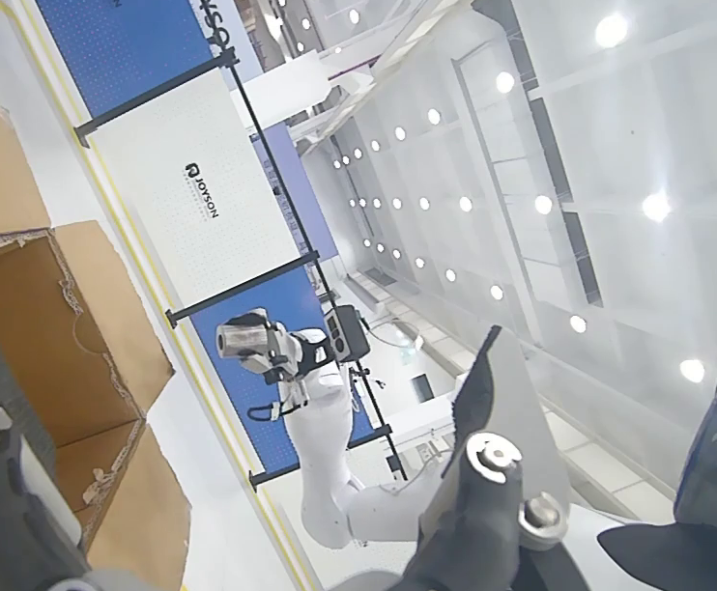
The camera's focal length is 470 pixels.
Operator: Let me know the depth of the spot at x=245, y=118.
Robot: 340.4 cm.
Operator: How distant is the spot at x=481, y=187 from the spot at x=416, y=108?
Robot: 152.6 cm.
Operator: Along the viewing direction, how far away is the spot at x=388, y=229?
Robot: 777.2 cm.
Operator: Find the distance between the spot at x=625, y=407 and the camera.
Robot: 572.5 cm.
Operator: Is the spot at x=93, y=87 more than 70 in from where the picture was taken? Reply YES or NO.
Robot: YES.
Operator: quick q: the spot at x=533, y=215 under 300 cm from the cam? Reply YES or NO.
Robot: NO.
